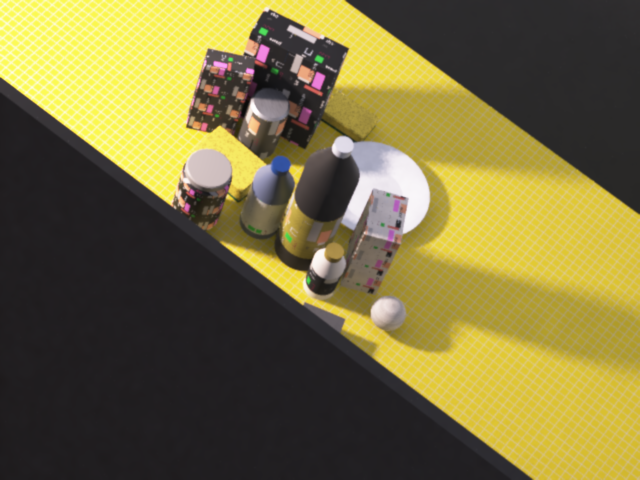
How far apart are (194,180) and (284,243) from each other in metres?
0.192

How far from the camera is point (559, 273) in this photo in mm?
3676

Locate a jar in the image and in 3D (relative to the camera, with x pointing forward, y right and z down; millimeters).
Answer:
[203,187], at (3444, -184, -83)

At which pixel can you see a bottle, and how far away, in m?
(267, 199), 3.477 m

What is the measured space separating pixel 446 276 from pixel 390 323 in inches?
6.73

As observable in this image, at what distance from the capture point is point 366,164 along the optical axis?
3.695m

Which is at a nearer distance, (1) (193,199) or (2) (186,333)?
(2) (186,333)

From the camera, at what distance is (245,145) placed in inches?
143.13

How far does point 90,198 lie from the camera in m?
2.951

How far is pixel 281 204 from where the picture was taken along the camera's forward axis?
3.493 m

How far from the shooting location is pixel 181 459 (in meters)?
3.293

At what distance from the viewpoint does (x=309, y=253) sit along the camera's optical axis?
11.536ft

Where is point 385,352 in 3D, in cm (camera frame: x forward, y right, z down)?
(351.9, 10.6, 18.2)

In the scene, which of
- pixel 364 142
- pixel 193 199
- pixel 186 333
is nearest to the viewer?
pixel 186 333

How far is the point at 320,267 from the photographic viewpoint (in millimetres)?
3475

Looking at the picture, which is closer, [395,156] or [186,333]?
[186,333]

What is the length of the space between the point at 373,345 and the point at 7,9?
0.854 meters

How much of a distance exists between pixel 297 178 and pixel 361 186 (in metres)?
0.110

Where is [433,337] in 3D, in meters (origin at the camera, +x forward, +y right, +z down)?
(3.554, 0.185, 0.159)
